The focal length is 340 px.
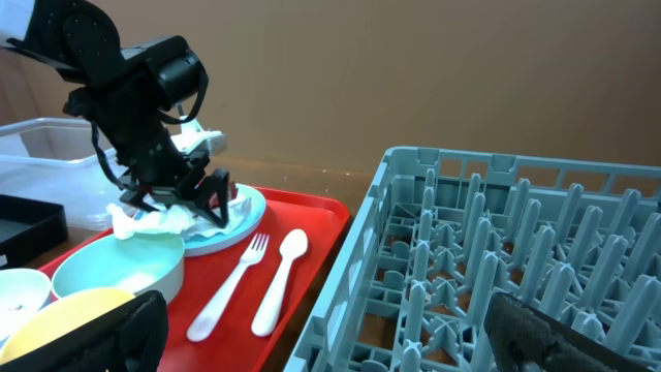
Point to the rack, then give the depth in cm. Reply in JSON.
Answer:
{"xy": [485, 270], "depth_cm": 28.2}

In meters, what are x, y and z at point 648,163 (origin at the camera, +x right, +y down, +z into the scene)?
(0.481, -0.031, 0.498)

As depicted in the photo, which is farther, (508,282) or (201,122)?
(201,122)

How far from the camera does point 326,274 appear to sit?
0.38 metres

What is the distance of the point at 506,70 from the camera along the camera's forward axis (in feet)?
1.65

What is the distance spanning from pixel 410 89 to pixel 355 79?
0.10 meters

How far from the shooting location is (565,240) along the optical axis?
15.88 inches

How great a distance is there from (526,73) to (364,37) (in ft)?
0.83

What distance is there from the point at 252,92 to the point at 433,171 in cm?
38.2

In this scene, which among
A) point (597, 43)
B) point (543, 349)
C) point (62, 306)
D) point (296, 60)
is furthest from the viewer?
point (296, 60)

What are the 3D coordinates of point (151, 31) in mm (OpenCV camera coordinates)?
(-350, -304, 659)

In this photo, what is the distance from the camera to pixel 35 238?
41.6 cm

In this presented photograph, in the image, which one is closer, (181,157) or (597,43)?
(181,157)

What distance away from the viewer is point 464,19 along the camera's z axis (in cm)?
49.2

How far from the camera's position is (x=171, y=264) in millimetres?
382

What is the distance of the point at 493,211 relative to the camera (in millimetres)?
458

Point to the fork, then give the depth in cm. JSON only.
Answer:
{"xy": [229, 287], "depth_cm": 35.1}

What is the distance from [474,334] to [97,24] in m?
0.42

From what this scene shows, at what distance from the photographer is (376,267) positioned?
0.37 meters
